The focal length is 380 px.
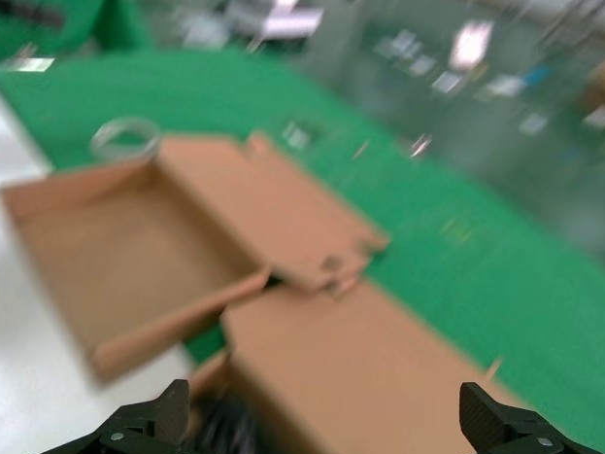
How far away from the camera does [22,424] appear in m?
0.295

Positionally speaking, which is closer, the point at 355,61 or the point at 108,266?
the point at 108,266

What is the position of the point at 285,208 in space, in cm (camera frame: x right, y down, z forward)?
(-2.3, -2.6, 53.0)

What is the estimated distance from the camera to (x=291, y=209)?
53.4 cm

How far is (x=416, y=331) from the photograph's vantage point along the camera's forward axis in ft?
1.445

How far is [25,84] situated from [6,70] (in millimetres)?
62

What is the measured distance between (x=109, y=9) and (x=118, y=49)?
13.0 centimetres

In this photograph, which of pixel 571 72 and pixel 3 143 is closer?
pixel 3 143

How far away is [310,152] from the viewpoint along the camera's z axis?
68.8 centimetres

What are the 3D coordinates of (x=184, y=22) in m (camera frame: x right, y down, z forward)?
(-0.981, -1.703, 3.151)

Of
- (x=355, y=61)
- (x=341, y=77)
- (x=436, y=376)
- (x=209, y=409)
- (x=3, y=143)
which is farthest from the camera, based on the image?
(x=355, y=61)

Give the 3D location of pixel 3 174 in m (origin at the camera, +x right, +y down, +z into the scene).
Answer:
(-0.390, -0.068, 0.490)

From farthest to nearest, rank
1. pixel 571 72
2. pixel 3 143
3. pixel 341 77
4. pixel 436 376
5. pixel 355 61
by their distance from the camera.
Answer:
pixel 571 72 > pixel 355 61 > pixel 341 77 > pixel 3 143 > pixel 436 376

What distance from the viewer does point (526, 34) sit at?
13.219ft

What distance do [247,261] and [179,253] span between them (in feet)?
0.295

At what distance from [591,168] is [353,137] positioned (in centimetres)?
266.3

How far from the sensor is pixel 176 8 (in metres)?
3.350

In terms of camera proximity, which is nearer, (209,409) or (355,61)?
(209,409)

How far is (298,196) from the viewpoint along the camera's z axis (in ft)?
1.881

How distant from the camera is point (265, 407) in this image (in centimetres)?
30.9

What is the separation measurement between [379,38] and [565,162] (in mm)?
1899

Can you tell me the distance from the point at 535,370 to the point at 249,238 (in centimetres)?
36.5

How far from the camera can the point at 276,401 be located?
0.297 meters
